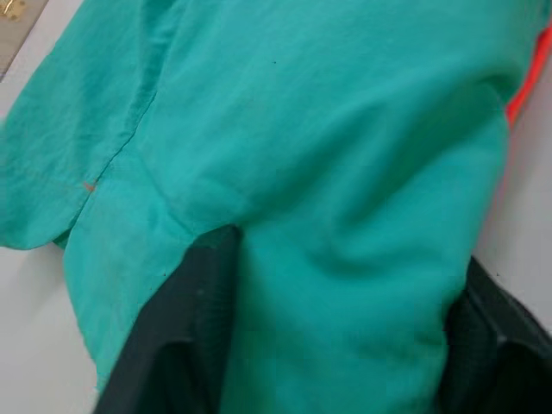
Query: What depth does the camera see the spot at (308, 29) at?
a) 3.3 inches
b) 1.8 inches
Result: a)
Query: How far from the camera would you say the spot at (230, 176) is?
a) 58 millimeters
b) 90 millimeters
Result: b)
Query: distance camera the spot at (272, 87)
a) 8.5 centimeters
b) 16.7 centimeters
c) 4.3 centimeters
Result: a)
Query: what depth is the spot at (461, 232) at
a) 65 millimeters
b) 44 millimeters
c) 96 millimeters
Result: a)
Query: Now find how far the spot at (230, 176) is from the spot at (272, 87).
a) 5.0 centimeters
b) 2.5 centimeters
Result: b)
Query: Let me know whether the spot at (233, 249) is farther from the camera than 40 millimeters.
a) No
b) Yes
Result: b)
